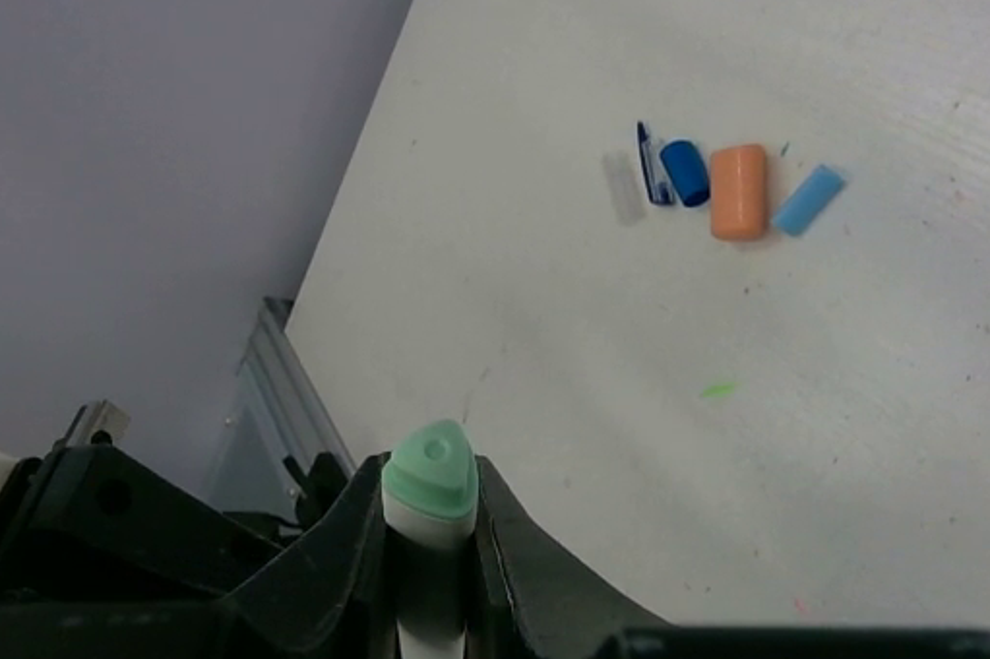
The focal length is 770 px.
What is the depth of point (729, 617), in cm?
33.2
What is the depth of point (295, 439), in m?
0.670
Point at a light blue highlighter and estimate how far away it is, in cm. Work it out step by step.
Location: (822, 185)
Opposite edges: (782, 230), (834, 171)
Size in pixels = sqrt((834 - 782)^2 + (230 - 171)^2) = 79 px
Actual size ≈ 3.0 cm
Depth = focal length * actual size / size in pixels = 770 * 3.0 / 79 = 29.2 cm
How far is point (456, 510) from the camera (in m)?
0.114
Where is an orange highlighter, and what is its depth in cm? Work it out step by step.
Location: (741, 169)
Opposite edges: (738, 146), (738, 241)
Size in pixels = 241 - 146 = 95 px
Actual size ≈ 4.1 cm
Depth = focal length * actual size / size in pixels = 770 * 4.1 / 95 = 33.2 cm
